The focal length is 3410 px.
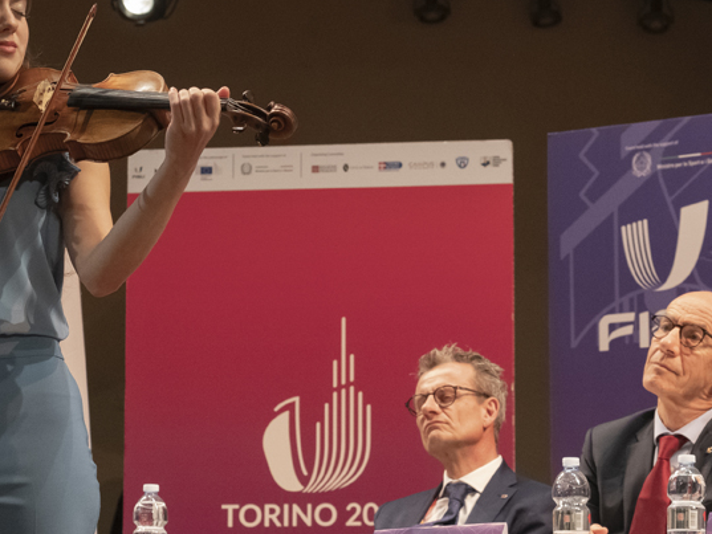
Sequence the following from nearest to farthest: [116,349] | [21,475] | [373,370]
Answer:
[21,475], [373,370], [116,349]

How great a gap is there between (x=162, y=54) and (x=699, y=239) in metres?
5.62

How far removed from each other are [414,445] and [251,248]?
71 centimetres

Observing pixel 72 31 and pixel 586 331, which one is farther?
pixel 72 31

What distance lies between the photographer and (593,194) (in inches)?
302

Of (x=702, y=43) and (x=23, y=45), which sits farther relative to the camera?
(x=702, y=43)

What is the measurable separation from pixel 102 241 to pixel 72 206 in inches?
7.6

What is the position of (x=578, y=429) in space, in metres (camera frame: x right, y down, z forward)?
(0.49, 0.36, 7.49)

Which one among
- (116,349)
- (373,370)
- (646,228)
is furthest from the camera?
(116,349)

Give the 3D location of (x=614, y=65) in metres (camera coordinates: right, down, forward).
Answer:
(1.01, -0.79, 13.37)

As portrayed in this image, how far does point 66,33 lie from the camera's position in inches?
490

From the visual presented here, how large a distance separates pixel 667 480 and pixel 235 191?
2340 millimetres

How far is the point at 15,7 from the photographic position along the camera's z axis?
4.07 metres

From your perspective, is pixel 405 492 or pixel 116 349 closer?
pixel 405 492

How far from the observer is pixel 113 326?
12.3 metres

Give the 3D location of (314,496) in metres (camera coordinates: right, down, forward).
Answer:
(-0.11, 0.59, 8.73)

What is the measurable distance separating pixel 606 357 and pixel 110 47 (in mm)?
5352

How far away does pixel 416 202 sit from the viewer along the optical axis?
8.97 metres

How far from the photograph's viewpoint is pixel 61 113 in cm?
396

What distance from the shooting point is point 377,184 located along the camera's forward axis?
8997 mm

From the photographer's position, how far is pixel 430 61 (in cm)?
1308

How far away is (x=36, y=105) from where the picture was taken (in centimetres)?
397

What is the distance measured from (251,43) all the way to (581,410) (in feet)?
18.2
